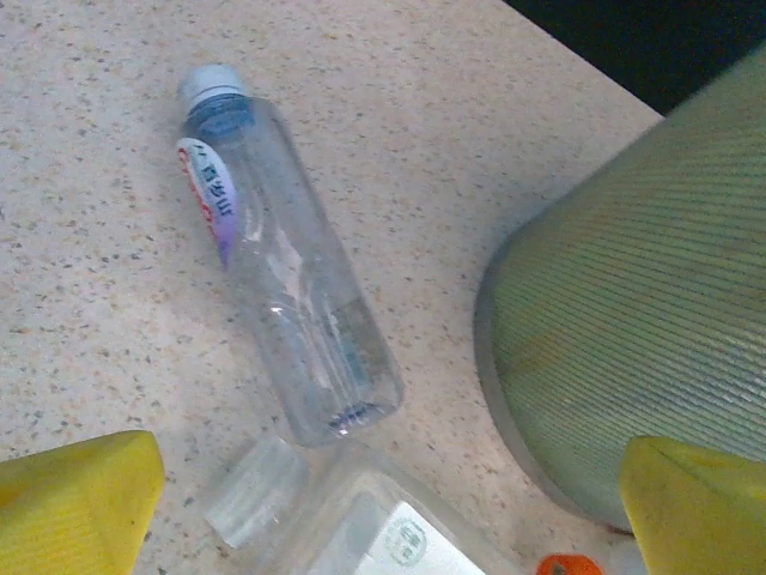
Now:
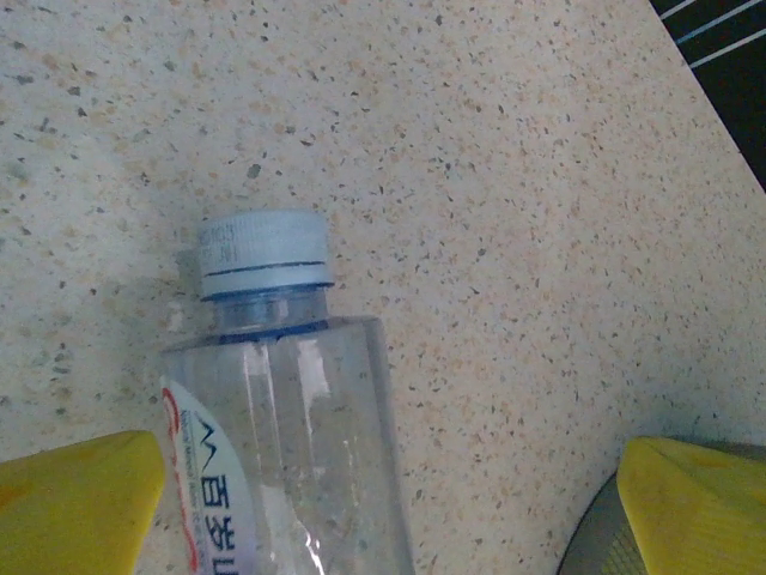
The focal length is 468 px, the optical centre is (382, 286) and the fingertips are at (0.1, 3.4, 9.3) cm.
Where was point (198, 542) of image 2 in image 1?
[207, 199]
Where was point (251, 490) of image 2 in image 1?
[227, 167]
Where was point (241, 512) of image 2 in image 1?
[224, 177]
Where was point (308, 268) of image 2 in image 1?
[232, 87]
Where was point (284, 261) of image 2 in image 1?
[219, 85]
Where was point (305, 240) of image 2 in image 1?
[228, 76]
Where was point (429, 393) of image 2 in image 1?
[345, 193]
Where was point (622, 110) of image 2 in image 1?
[443, 24]
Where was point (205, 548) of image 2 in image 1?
[212, 199]
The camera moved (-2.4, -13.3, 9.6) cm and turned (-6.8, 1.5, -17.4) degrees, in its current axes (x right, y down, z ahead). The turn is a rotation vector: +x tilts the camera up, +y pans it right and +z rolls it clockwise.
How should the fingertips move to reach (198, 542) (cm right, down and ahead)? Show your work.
Same point in image 1: (207, 199)
Lens distortion: small
Without the rotation = (207, 199) rotated by (6.8, -1.5, 17.4) degrees = (231, 86)
Disparity in y = 86 − 542 = -456 px
Pixels from centre = 86 − 286 = -200 px
Depth = (focal length × move down − pixels from centre × move ahead) / disparity = (468 × (-13.3) − (-200) × 9.6) / (-456) = (-6224.4 − (-1920)) / (-456) = -4304.4 / (-456) = 9.4 cm
Right of the camera = (x − centre x) × depth / focal length = (198 − 382) × 9.4 / 468 = -3.7 cm
Down from the camera = (y − centre y) × depth / focal length = (542 − 286) × 9.4 / 468 = 5.1 cm
Offset = (right, down, depth) − fingertips = (-3.7, 5.1, 9.4) − (0.1, 3.4, 9.3) = (-3.8, 1.7, 0.1) cm
Would the fingertips close on that exact spot? maybe
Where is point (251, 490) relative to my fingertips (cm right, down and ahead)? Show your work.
Same point in image 1: (227, 167)
Lens distortion: small
Without the rotation = (227, 167) rotated by (6.8, -1.5, 17.4) degrees = (260, 59)
Disparity in y = 59 − 490 = -431 px
Pixels from centre = 59 − 286 = -227 px
Depth = (focal length × move down − pixels from centre × move ahead) / disparity = (468 × (-13.3) − (-227) × 9.6) / (-431) = (-6224.4 − (-2179.2)) / (-431) = -4045.2 / (-431) = 9.4 cm
Right of the camera = (x − centre x) × depth / focal length = (251 − 382) × 9.4 / 468 = -2.6 cm
Down from the camera = (y − centre y) × depth / focal length = (490 − 286) × 9.4 / 468 = 4.1 cm
Offset = (right, down, depth) − fingertips = (-2.6, 4.1, 9.4) − (0.1, 3.4, 9.3) = (-2.7, 0.7, 0.1) cm
Would the fingertips close on that exact spot? maybe
